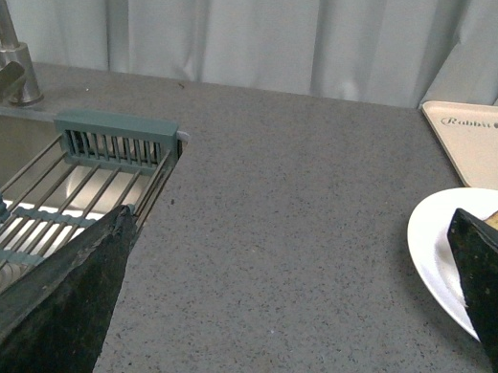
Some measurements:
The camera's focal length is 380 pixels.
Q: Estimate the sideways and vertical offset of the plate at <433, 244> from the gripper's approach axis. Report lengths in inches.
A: Right by 7.0 inches, then down by 8.5 inches.
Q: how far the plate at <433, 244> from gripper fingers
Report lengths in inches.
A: 13.9 inches.
